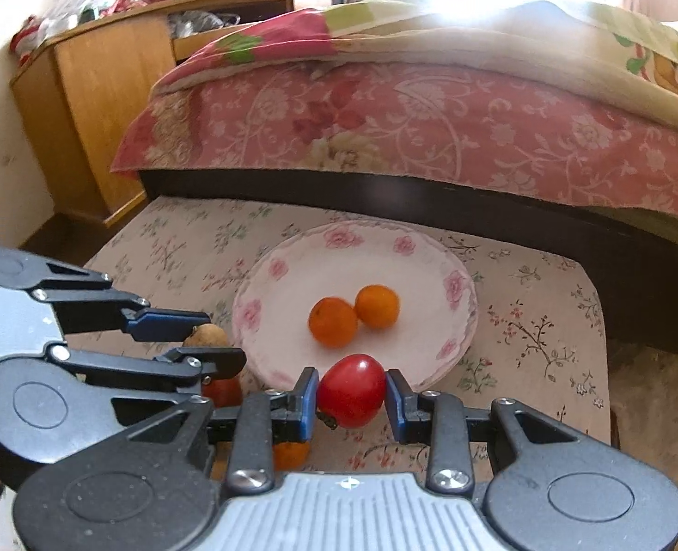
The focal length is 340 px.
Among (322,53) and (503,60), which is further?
(322,53)

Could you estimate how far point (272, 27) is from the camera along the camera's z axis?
321 mm

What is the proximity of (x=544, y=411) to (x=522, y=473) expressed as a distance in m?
0.190

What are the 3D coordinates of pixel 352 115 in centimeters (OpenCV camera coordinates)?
(1.3, -16.2, 32.2)

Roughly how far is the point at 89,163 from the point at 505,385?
3.032 feet

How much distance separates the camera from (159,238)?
1.310ft

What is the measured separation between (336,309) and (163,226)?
0.309 meters

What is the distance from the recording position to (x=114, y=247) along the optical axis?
398mm

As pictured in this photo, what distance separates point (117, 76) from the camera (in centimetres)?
62.9

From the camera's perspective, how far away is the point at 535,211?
0.291 meters

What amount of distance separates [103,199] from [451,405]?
3.050 ft

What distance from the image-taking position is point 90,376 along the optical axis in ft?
0.309

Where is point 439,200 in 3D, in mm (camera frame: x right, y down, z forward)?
(100, -76, 331)

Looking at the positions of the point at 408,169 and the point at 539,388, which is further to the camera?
the point at 408,169

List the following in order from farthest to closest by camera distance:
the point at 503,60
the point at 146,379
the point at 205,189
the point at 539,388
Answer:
the point at 205,189, the point at 503,60, the point at 539,388, the point at 146,379

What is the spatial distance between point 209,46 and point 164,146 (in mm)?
154

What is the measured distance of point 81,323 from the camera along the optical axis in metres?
0.130

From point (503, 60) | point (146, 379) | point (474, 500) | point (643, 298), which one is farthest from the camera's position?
point (643, 298)

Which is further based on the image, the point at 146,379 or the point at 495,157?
the point at 495,157

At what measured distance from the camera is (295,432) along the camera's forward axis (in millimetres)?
94

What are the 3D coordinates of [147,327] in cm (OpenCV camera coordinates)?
(-10.1, 2.6, 16.1)

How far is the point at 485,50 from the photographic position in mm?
247

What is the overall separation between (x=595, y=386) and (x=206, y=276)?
1.213 ft
